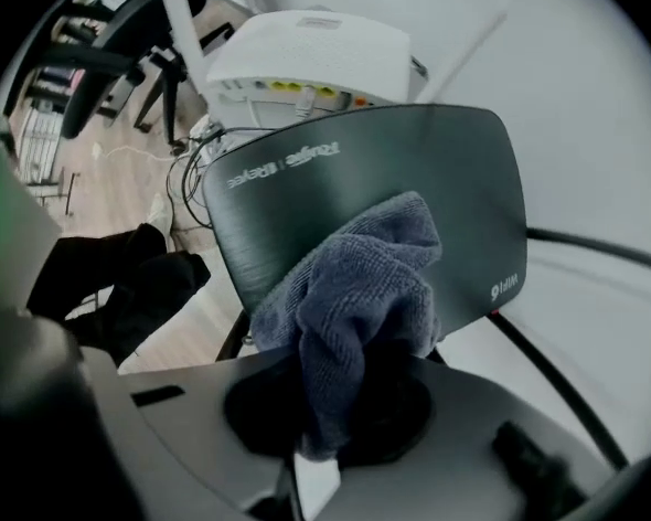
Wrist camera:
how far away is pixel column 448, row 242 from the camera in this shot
Approx. 9.6 cm.
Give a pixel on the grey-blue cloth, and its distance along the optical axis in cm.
column 358, row 282, 8.2 cm
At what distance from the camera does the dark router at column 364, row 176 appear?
Approx. 8.9 cm.
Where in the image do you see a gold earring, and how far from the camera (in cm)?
Not in view.
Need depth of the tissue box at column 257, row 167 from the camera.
Not in this picture.
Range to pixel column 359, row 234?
Approx. 9.6 cm.
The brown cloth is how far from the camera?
No brown cloth in view.
